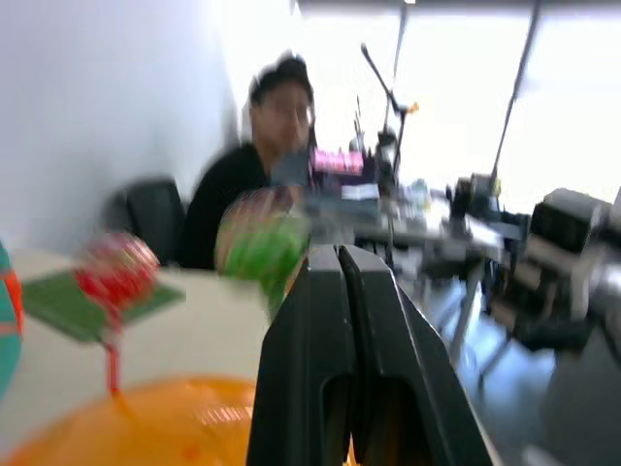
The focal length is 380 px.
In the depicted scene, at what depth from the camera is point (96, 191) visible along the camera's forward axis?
0.869 m

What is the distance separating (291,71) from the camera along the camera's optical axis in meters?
0.933

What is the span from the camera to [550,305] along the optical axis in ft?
0.861

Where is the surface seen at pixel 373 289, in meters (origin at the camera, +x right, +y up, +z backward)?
(0.012, -0.010, -0.071)

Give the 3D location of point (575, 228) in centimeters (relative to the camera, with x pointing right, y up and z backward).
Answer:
(17.4, 0.3, -24.7)

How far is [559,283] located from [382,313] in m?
0.251

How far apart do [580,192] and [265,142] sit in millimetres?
802

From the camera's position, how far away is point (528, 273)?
275mm

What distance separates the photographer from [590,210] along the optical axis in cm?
24.1

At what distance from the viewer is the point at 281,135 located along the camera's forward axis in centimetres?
95.8

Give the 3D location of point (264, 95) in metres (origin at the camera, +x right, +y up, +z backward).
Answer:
(-0.109, 0.340, -0.943)

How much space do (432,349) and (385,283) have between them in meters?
0.015

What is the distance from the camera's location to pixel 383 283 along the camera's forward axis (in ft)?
0.238

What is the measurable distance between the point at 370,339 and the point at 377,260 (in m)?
0.024

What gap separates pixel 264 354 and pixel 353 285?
21 millimetres

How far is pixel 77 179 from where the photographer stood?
823 mm

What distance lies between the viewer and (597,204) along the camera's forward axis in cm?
24.2
